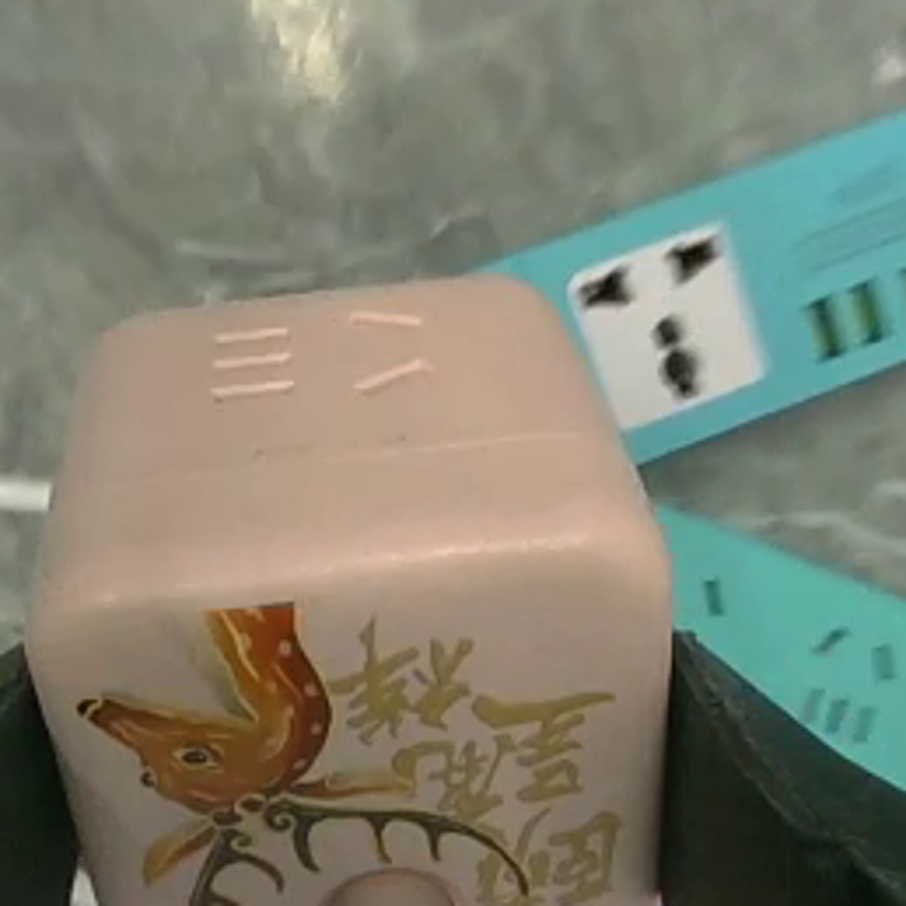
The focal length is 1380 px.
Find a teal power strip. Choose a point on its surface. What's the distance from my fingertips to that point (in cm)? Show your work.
Where the fingertips would meet: pixel (368, 659), depth ≈ 14.9 cm
Teal power strip: pixel (823, 267), depth ≈ 27.9 cm
Ahead = object depth − fingertip depth = 27.9 − 14.9 = 13.0 cm
Right of the fingertips ≈ 8.8 cm
Down from the fingertips ≈ -6.3 cm
Total distance = √(ahead² + right² + down²) = √(13.0² + 8.8² + (-6.3)²) = 16.9 cm
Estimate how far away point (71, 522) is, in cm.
12.2
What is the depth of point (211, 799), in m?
0.122
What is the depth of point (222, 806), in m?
0.123
